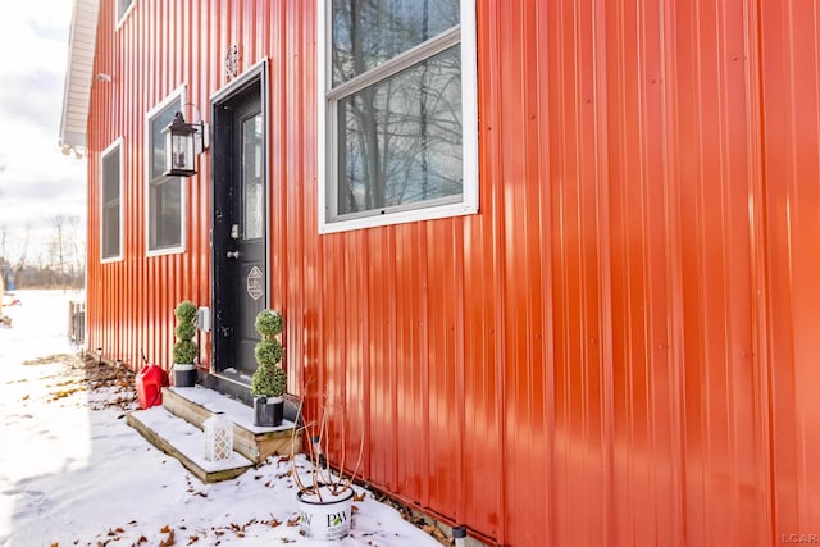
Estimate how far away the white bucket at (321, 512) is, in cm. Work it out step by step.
Endpoints: (297, 498), (354, 498)
Real span ≈ 23.2 cm
Span in pixels = 354 − 297 = 57 px
Focal length ≈ 540 px
Distance from the camera = focal length × real span / span in pixels = 540 × 23.2 / 57 = 219.8 cm
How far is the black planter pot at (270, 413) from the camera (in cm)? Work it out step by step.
Endpoints: (269, 397), (268, 427)
Real span ≈ 17.6 cm
Span in pixels = √((269 − 268)² + (427 − 397)²) = 30 px
Distance from the camera = focal length × real span / span in pixels = 540 × 17.6 / 30 = 316.8 cm
